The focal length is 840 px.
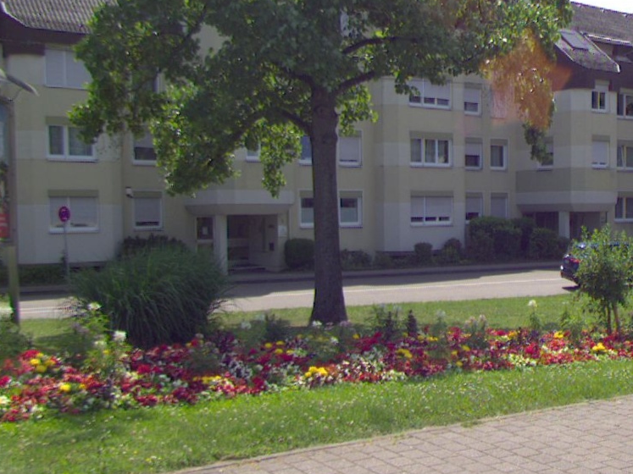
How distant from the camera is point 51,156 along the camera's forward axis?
3458 cm

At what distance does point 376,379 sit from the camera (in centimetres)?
754

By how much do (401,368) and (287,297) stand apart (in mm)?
19865

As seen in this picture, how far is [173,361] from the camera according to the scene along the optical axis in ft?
26.8

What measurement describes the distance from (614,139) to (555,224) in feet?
20.7

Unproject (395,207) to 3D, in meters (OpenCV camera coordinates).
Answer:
(3.68, -1.28, 38.84)

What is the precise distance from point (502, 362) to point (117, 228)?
96.3 ft

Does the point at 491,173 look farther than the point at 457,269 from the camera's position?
Yes

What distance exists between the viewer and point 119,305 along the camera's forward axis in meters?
10.2

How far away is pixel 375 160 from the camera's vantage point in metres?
39.5

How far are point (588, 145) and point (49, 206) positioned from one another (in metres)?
24.3

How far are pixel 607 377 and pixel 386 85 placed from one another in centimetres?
3242

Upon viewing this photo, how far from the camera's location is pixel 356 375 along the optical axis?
7590 mm

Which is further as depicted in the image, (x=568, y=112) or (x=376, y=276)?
(x=568, y=112)

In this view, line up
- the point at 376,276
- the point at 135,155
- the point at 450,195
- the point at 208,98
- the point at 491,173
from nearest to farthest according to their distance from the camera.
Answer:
the point at 208,98, the point at 376,276, the point at 135,155, the point at 450,195, the point at 491,173

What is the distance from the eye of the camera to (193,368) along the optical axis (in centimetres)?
757

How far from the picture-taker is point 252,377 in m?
7.29

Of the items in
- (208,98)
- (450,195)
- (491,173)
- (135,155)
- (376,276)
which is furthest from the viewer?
(491,173)

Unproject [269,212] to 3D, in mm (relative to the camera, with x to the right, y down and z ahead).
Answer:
(-1919, -995, 37809)

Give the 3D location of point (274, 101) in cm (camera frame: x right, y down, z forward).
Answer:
(-82, -274, 1816)

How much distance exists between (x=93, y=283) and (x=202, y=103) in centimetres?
686

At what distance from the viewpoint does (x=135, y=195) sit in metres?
37.3

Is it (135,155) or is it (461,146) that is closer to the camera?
(135,155)
